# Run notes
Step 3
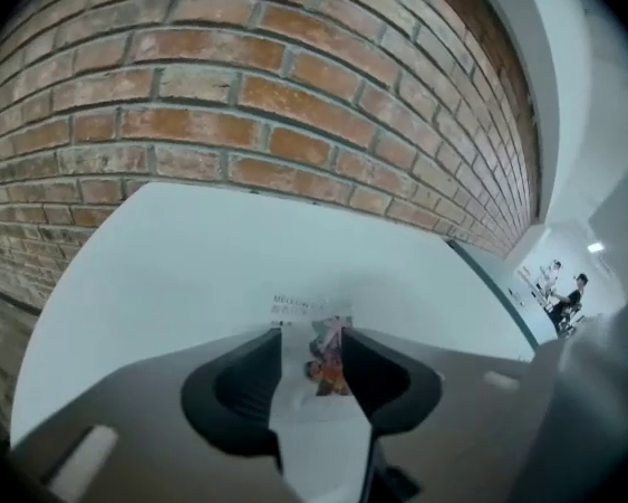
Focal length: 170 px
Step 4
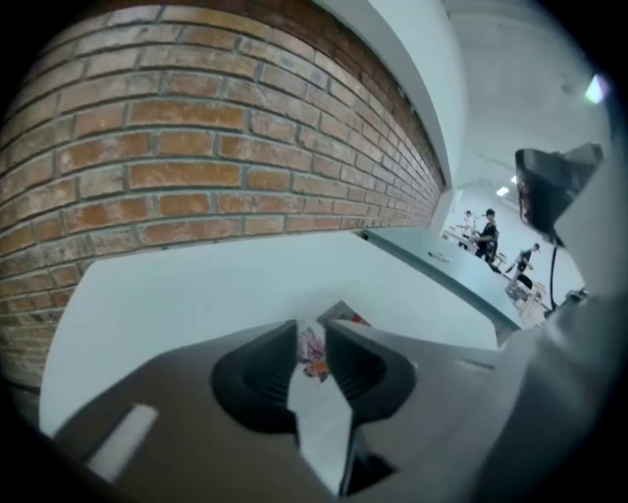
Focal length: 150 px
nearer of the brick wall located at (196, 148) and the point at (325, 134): brick wall located at (196, 148)
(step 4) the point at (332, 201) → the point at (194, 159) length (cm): 40
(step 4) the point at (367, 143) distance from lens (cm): 44
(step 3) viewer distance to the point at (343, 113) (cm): 22
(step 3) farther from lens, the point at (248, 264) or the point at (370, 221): point at (370, 221)
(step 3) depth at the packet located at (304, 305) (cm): 14
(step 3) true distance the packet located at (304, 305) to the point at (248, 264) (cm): 7
